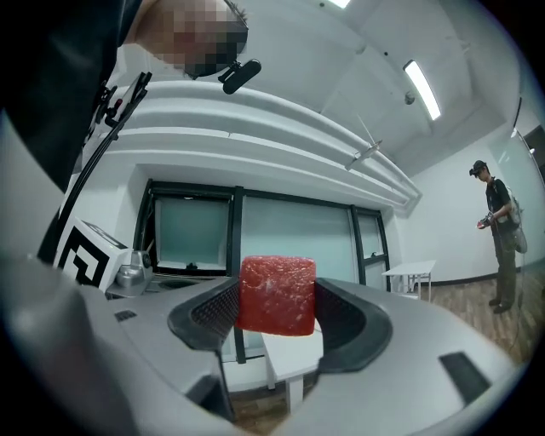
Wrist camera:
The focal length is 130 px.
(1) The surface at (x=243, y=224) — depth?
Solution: 124.2 cm
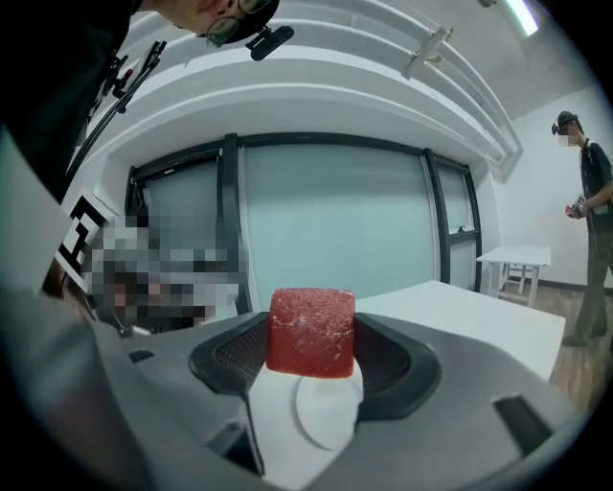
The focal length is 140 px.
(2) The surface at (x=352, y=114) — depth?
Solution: 68.1 cm
